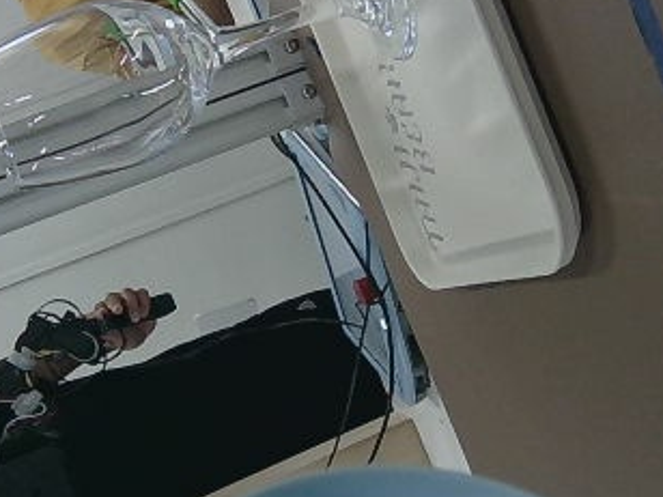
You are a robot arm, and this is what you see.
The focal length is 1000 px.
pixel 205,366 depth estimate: 64.2 inches
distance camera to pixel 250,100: 25.7 inches
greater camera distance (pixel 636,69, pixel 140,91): pixel 140,91
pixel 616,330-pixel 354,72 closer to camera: pixel 616,330
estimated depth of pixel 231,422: 60.4 inches
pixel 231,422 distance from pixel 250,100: 37.8 inches
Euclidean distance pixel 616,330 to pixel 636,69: 4.7 inches
